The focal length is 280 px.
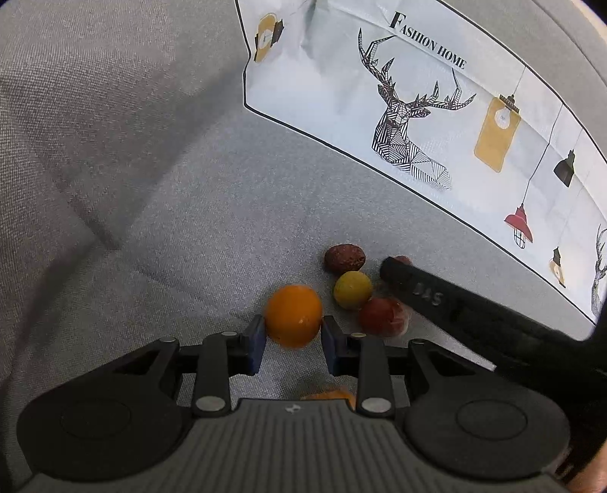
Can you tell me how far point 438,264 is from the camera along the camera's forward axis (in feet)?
0.836

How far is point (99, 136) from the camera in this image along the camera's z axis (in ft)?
0.370

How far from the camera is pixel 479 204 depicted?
1.090 ft

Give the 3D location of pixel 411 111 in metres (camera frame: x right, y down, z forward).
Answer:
(0.157, -0.195, 0.326)

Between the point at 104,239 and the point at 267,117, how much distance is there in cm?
20.7

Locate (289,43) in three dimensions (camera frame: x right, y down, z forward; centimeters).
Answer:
(-0.8, -28.0, 29.9)

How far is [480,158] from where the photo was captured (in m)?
0.331

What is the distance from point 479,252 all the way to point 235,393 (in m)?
0.303

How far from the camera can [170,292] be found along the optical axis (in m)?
0.170

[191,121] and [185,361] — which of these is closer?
[185,361]

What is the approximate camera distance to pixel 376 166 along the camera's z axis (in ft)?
0.976

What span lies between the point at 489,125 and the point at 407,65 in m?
0.152

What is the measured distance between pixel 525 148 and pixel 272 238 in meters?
0.425

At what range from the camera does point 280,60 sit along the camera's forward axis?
0.995 ft

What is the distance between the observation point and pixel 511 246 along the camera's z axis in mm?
320

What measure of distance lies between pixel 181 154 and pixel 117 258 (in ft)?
0.321

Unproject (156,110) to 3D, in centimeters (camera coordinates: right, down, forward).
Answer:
(-8.6, -9.0, 14.4)

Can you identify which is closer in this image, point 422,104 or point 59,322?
point 59,322

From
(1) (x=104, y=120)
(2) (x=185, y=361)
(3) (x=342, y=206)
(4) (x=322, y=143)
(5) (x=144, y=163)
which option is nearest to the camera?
(2) (x=185, y=361)

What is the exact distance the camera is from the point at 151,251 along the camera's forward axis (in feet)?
0.584

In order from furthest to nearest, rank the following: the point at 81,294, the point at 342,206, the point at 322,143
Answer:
1. the point at 322,143
2. the point at 342,206
3. the point at 81,294

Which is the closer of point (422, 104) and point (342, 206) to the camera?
point (342, 206)

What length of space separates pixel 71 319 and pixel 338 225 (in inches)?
8.56
